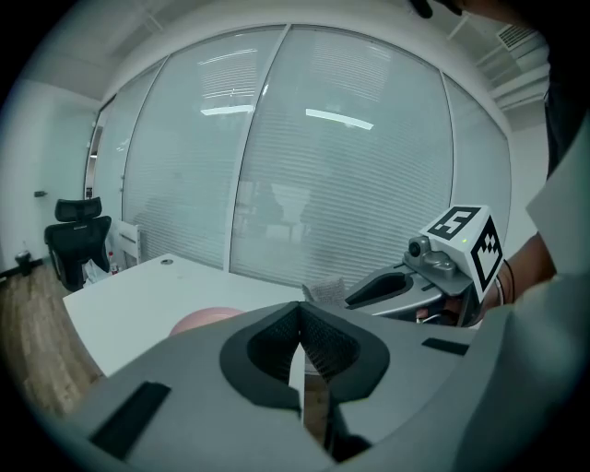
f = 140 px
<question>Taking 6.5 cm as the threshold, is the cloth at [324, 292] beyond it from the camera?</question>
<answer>Yes.</answer>
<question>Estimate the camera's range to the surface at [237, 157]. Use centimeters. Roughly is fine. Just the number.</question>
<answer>53</answer>
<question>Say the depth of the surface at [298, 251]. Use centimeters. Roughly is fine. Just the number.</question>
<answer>60</answer>
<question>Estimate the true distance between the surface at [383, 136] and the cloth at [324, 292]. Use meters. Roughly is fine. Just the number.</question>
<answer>0.71</answer>
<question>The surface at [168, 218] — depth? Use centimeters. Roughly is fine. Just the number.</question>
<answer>62</answer>
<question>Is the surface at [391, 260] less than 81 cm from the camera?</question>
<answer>Yes.</answer>
